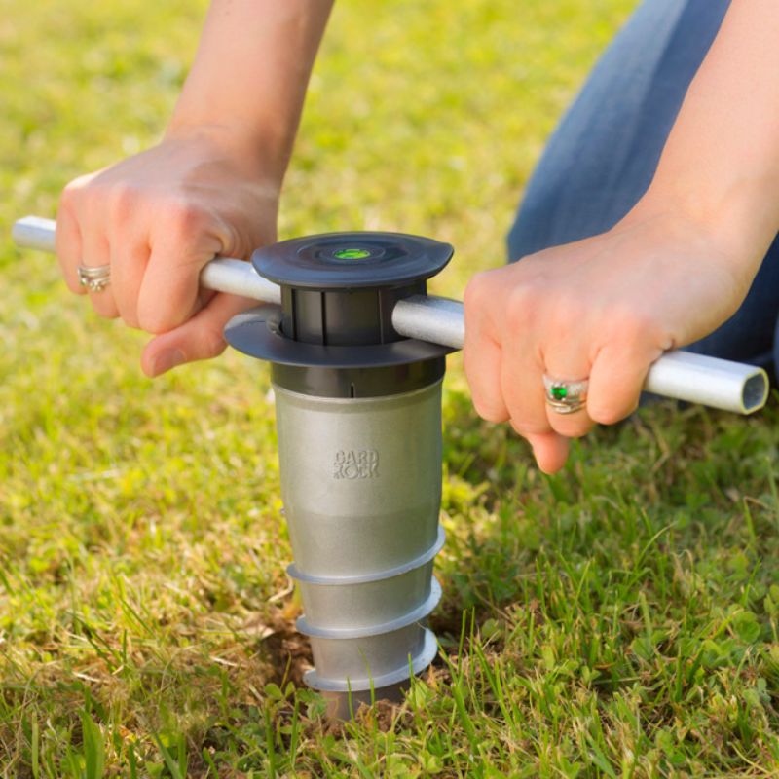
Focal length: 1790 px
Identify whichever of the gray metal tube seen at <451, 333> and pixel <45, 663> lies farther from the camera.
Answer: pixel <45, 663>
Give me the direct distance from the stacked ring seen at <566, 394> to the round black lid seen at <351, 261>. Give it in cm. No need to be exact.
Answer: 15 cm
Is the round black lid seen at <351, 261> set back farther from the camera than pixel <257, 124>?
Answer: no
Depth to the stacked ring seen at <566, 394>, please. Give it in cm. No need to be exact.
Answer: 79 cm
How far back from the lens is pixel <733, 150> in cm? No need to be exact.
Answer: 83 cm
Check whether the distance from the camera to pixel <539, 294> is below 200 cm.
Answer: yes
